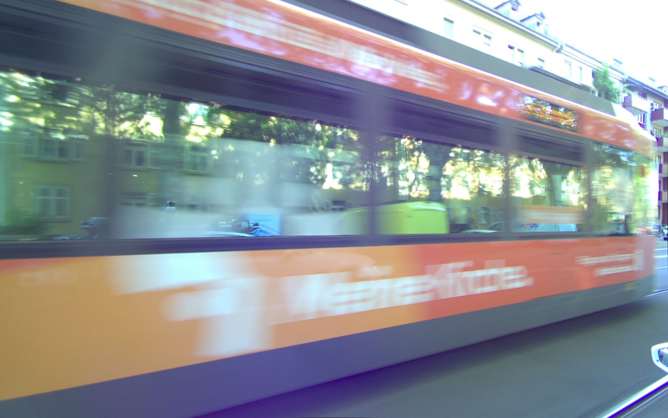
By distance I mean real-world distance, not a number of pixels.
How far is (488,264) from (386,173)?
1.56m

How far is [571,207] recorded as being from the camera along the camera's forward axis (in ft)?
14.6

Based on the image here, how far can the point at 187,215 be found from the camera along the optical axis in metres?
2.09

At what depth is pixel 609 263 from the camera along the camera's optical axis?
16.2 feet

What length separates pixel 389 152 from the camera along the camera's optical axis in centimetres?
288

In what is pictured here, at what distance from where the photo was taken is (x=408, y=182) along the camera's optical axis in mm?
2919

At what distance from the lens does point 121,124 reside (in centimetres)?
191

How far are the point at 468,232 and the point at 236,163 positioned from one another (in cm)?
226

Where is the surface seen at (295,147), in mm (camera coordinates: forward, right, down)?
(2450, -294, -443)

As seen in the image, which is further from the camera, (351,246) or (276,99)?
(351,246)

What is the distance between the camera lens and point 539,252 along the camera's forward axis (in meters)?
4.03

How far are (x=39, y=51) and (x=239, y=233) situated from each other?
1.38 m

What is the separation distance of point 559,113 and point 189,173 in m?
4.39

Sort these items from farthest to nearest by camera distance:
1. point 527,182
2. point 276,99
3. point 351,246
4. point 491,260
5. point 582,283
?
point 582,283
point 527,182
point 491,260
point 351,246
point 276,99

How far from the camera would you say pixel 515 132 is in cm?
375

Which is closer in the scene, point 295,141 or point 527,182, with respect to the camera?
point 295,141

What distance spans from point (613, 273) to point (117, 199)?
626cm

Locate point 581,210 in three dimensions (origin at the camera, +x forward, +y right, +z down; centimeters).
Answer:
(468, 334, -1)

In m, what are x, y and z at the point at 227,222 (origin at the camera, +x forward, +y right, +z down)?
(2.20, -0.70, 0.07)

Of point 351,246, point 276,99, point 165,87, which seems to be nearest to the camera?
point 165,87

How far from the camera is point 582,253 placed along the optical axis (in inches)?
181

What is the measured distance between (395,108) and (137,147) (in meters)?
2.01
